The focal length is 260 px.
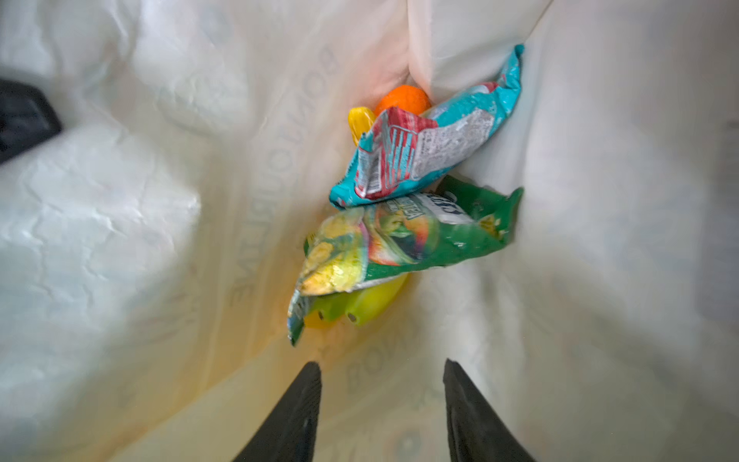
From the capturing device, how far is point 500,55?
0.591ft

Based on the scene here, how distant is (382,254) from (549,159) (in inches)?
3.96

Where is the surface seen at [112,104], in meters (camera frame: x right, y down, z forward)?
(-0.112, -0.048, 0.109)

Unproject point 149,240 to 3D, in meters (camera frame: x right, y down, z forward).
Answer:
(-0.117, 0.006, 0.132)

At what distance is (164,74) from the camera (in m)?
0.119

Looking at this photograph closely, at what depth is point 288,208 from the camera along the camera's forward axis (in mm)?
227

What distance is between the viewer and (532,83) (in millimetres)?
160

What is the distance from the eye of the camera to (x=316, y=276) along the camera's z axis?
142mm

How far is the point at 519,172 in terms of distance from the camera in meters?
0.156

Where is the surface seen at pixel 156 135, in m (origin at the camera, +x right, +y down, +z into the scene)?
(-0.107, -0.041, 0.125)

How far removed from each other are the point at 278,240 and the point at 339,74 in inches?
5.47

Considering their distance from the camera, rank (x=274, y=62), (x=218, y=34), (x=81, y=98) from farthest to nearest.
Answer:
(x=274, y=62) > (x=218, y=34) > (x=81, y=98)

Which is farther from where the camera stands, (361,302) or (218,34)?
(361,302)

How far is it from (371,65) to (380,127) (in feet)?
0.396

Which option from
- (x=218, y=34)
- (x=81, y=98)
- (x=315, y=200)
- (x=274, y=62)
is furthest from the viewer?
(x=315, y=200)

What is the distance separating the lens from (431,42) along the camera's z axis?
0.581 ft

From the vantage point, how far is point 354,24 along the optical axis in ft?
0.617

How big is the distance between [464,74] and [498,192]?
9.1 centimetres

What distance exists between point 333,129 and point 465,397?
223mm

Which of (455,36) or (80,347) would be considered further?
(455,36)

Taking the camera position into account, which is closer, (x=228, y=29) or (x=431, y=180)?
(x=228, y=29)

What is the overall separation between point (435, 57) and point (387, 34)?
5.8 cm

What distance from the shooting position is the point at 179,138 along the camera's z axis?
13.4cm
